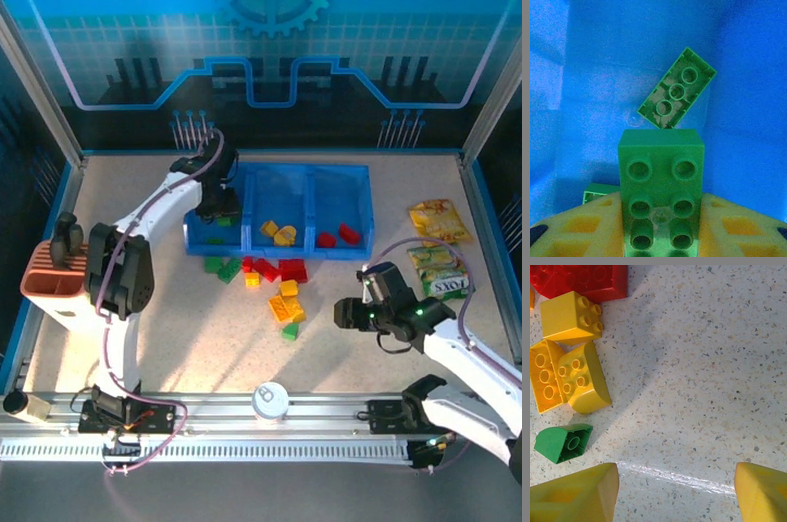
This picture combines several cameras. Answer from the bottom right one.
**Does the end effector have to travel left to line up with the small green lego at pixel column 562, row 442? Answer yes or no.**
yes

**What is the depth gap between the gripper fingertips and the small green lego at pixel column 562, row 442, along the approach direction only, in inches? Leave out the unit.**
2.7

